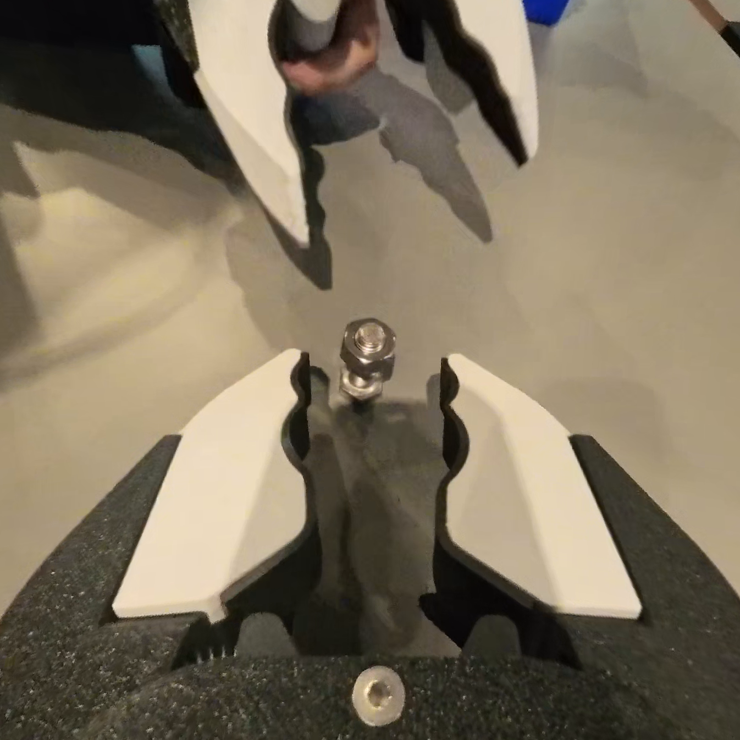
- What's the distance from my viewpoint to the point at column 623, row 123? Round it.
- Approx. 28 cm.
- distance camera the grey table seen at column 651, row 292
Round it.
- Approx. 22 cm.
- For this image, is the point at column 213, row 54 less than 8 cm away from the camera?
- No.
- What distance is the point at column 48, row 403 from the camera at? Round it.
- Approx. 15 cm.
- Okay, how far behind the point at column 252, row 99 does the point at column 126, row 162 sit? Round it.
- Approx. 8 cm.
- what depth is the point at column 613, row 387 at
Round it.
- Approx. 19 cm.
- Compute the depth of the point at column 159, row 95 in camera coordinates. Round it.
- Approx. 24 cm.
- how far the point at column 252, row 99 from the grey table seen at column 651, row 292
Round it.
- Approx. 20 cm.
